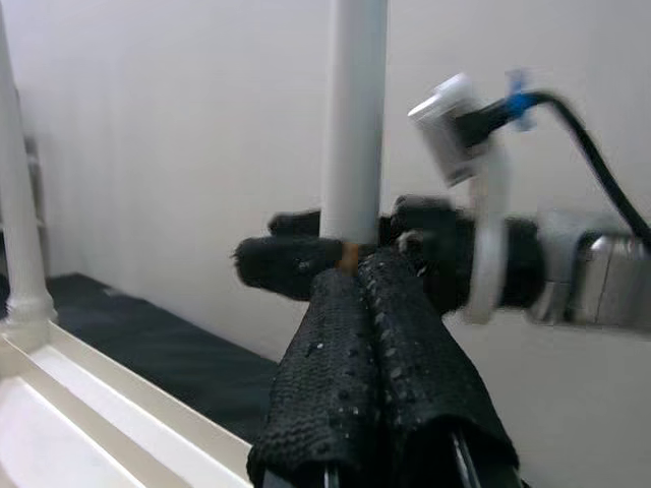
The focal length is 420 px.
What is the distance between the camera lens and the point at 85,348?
502 mm

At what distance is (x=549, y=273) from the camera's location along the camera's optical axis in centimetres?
21.1

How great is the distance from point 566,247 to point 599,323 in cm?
4.4

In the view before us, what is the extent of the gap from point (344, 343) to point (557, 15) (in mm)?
462

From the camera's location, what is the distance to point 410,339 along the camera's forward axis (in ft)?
0.21

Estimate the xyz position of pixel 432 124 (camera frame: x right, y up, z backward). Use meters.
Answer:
(0.045, 0.050, -0.177)

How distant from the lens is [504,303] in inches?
8.49

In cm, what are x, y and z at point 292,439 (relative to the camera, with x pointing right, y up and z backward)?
(-0.5, -2.9, -6.0)

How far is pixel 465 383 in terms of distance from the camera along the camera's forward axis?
0.06 metres

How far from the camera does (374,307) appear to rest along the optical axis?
7.3cm

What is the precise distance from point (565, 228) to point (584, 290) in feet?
0.11

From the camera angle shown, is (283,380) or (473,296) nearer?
(283,380)

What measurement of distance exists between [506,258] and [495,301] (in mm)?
22

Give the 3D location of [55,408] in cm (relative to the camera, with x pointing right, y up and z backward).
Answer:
(-29.8, -18.1, -45.3)

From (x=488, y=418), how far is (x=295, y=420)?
29 mm

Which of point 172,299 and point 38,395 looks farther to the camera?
point 172,299

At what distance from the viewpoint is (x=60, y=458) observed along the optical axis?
14.97 inches

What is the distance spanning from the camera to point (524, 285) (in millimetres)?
212

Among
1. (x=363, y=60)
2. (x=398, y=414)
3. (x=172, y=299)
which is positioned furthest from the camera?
(x=172, y=299)

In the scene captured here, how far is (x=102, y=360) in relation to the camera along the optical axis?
48.5cm

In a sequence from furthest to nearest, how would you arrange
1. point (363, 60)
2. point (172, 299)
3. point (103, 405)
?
point (172, 299)
point (103, 405)
point (363, 60)

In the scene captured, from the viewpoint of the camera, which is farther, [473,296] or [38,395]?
[38,395]

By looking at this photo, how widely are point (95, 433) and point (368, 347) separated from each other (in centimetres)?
45.7
